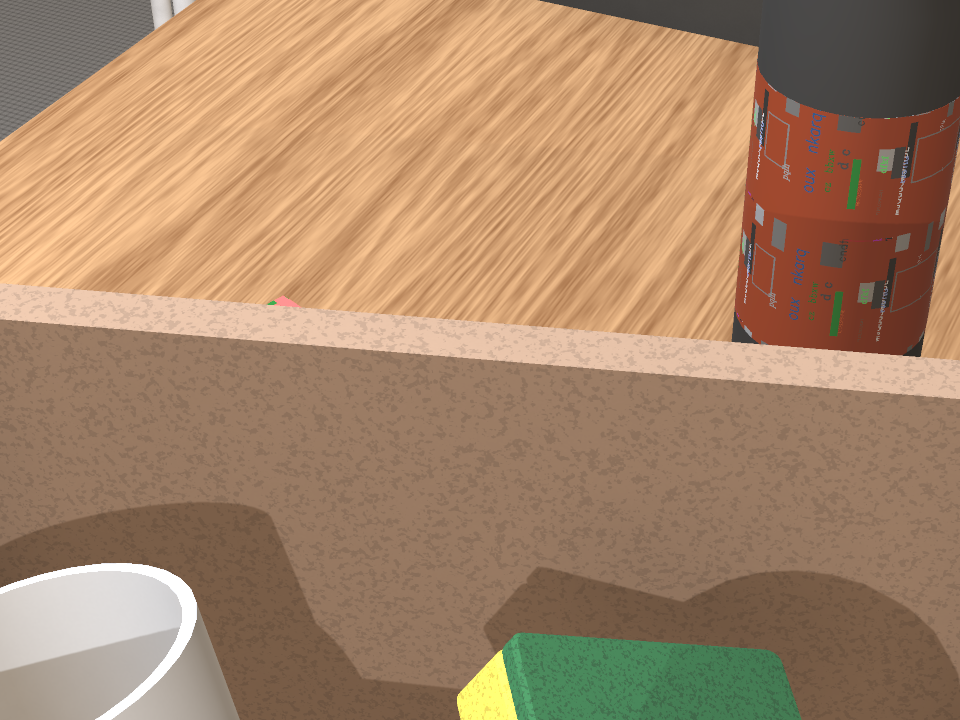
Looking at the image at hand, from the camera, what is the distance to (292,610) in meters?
0.440

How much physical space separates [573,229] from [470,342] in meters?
0.438

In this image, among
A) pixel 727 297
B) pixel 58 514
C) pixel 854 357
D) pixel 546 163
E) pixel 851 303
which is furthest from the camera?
pixel 546 163

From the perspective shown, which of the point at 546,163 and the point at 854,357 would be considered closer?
the point at 854,357

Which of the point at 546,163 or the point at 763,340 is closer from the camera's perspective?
the point at 763,340

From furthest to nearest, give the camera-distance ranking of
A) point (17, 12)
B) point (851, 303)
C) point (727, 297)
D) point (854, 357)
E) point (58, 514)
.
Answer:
point (17, 12)
point (727, 297)
point (851, 303)
point (58, 514)
point (854, 357)

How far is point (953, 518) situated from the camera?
15.28 inches

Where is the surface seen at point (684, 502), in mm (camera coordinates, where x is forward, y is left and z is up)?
(398, -47, -33)

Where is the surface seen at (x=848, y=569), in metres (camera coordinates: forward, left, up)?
(0.402, -0.085, -0.049)

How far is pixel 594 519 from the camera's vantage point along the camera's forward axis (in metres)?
0.405

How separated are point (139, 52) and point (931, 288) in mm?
489

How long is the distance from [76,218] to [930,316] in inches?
15.76

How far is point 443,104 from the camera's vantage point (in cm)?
91.3

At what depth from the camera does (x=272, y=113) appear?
90.8 centimetres

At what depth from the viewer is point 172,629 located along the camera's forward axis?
14.34 inches

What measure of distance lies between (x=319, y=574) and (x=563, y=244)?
1.312 ft

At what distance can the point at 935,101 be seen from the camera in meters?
0.601

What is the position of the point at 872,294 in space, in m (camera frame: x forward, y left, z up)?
(0.646, -0.146, 0.024)

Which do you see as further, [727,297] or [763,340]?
[727,297]

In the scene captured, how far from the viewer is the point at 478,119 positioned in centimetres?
90.0

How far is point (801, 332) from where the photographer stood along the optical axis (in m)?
0.662

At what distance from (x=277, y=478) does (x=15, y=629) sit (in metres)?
0.071

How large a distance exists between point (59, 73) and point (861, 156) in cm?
225.9
